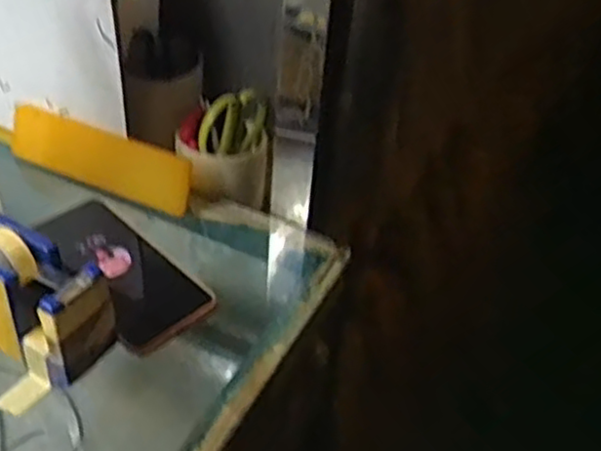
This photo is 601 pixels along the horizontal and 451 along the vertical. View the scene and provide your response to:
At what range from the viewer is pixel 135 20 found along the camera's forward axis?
636 mm

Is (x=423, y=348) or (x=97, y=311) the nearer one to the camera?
(x=97, y=311)

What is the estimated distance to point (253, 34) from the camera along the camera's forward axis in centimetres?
63.3

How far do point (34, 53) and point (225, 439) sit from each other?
38.5 cm

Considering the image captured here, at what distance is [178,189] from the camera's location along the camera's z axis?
60.9 centimetres

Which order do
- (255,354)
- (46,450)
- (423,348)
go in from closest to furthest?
(255,354) < (46,450) < (423,348)

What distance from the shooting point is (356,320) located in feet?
3.42

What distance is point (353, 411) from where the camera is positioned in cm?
109.8

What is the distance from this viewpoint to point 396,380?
3.508 ft

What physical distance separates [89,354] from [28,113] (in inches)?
11.42

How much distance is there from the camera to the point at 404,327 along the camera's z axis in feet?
3.40

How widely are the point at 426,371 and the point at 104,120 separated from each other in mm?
643

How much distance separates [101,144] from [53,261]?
0.654 feet

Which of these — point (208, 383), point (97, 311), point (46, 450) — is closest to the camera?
point (97, 311)

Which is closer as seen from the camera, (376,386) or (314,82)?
(314,82)

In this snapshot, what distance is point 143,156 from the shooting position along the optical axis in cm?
61.4

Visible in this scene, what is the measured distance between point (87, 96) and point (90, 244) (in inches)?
5.57

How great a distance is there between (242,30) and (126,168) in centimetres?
16.2

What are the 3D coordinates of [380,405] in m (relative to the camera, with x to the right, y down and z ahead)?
(0.120, 0.272, 1.085)

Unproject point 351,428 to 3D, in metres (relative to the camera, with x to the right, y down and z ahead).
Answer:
(0.078, 0.311, 1.100)

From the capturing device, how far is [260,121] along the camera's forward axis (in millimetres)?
674

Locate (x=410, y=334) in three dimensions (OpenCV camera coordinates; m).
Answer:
(0.158, 0.157, 1.038)

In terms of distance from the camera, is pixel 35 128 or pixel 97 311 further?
pixel 35 128
